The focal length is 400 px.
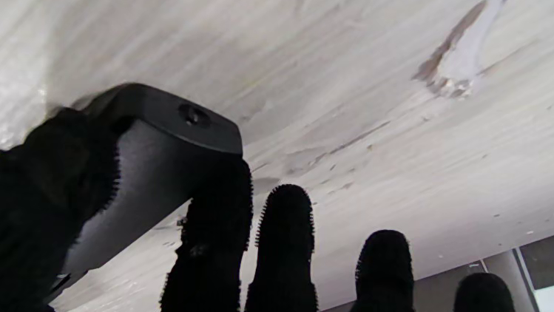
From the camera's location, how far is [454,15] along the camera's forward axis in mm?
105

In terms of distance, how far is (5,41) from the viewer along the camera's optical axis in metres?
0.08

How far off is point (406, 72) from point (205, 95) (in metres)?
0.06

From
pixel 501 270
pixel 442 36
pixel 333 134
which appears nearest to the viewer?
pixel 442 36

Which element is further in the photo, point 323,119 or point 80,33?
point 323,119

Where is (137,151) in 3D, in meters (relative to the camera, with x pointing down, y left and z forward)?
(-0.001, 0.035, 0.100)

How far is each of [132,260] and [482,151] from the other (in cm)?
17.0

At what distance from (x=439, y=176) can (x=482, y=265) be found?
32.2 cm

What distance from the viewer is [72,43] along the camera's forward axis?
82 millimetres

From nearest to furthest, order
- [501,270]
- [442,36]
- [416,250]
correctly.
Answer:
[442,36] → [416,250] → [501,270]

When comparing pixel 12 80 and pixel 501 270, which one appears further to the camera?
pixel 501 270

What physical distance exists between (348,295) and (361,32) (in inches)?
15.15

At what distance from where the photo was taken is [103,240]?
13.9cm

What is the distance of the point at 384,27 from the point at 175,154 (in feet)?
0.20

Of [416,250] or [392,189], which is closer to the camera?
[392,189]

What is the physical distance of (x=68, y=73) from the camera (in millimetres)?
88

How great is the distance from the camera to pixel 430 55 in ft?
0.38

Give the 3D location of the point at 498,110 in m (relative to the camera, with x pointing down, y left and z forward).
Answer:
(-0.016, -0.080, 0.153)

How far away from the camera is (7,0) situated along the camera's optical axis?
0.07 meters

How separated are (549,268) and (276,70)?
45.6cm

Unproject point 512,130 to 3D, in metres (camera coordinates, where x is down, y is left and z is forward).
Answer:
(-0.010, -0.095, 0.172)

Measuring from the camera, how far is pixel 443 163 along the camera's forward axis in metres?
0.18

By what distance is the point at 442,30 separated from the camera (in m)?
0.11
